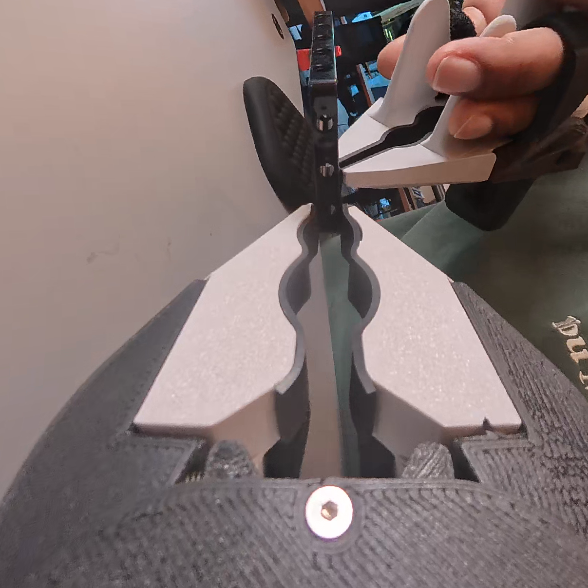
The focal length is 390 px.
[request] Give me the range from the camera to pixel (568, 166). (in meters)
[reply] about 0.157m
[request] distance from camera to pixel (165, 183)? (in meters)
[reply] about 0.184m
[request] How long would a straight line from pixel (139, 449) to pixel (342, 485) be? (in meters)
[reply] about 0.032m
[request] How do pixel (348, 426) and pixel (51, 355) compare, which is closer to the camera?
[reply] pixel (51, 355)
